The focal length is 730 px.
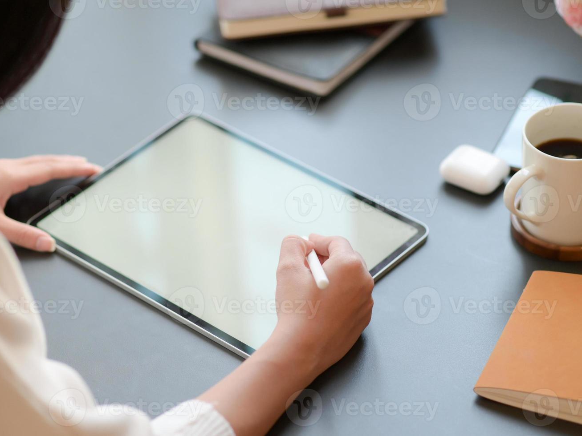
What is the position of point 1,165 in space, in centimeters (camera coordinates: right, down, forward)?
(-43, -8, 108)

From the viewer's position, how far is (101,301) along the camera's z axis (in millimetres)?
939

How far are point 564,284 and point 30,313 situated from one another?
60 cm

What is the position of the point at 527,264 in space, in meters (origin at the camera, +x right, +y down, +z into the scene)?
(0.30, 0.06, 0.93)

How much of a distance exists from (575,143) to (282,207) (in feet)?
1.29

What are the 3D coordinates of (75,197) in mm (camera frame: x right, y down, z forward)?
(-320, -30, 1079)

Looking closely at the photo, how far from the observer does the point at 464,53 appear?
1.29m

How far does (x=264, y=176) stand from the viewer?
108 centimetres

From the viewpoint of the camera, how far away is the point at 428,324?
0.87m

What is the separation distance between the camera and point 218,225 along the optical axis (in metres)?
1.01

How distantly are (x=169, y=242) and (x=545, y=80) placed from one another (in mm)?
652

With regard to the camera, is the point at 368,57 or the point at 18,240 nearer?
the point at 18,240

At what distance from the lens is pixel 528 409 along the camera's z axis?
769 mm

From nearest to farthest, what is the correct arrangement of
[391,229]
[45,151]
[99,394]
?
[99,394] → [391,229] → [45,151]

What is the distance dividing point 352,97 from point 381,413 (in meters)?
0.61

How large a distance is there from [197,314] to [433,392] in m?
0.30

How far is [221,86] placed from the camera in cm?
128

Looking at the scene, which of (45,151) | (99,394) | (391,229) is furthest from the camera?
(45,151)

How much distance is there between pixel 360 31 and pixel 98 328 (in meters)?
0.72

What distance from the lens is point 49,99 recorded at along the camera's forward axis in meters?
1.30

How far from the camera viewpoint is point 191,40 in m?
1.39

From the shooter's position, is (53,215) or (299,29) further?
(299,29)
